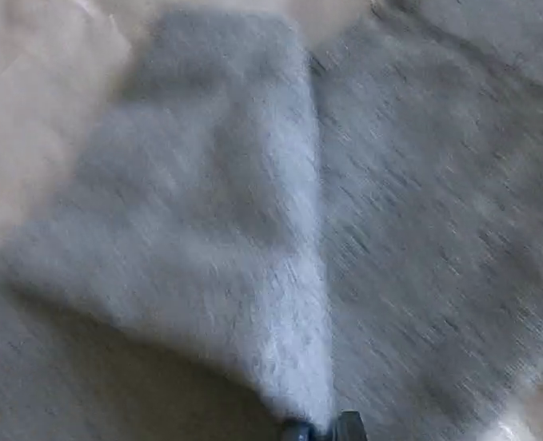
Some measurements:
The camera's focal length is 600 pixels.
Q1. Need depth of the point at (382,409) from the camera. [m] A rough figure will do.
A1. 0.15 meters

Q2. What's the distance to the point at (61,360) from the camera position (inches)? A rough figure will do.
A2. 7 inches

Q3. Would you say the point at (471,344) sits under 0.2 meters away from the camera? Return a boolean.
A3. True

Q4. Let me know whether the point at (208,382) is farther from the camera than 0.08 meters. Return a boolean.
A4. True

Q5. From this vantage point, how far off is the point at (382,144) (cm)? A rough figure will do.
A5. 18 centimeters

